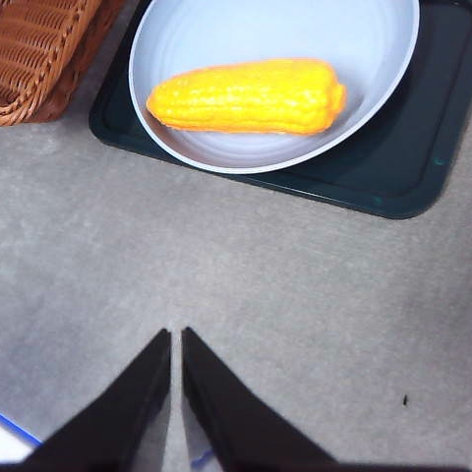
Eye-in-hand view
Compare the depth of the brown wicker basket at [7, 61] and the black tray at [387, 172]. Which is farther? brown wicker basket
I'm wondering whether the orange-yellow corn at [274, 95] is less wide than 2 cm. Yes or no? No
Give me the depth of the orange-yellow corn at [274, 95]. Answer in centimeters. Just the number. 27.3
